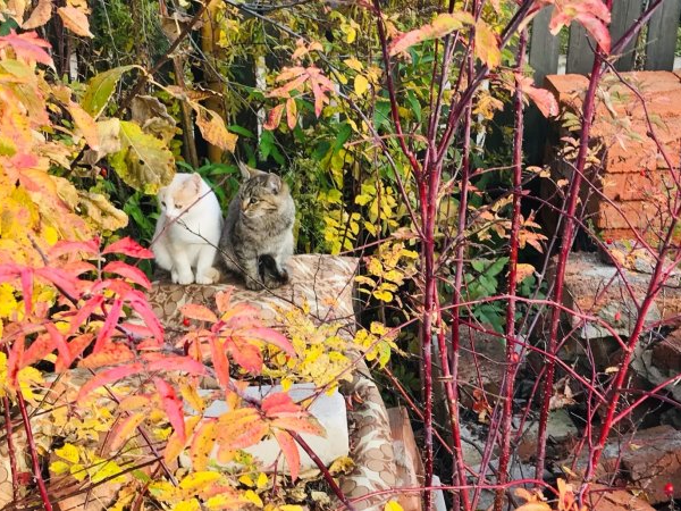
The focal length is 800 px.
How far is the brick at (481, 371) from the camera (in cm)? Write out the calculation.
Edge pixels: (478, 329), (473, 409)
Real span ≈ 37.8 cm
Span in pixels = √((478 − 473)² + (409 − 329)²) = 80 px
Depth = focal length × real span / span in pixels = 800 × 37.8 / 80 = 378.0 cm
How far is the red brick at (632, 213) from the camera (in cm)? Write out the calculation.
Edge pixels: (598, 216), (667, 213)
Real span ≈ 32.3 cm
Span in pixels = √((667 − 598)² + (216 − 213)²) = 69 px
Depth = focal length × real span / span in pixels = 800 × 32.3 / 69 = 374.5 cm
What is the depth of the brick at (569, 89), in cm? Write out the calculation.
Edge pixels: (543, 84), (589, 84)
Real span ≈ 24.3 cm
Span in pixels = 589 − 543 = 46 px
Depth = focal length × real span / span in pixels = 800 × 24.3 / 46 = 422.6 cm
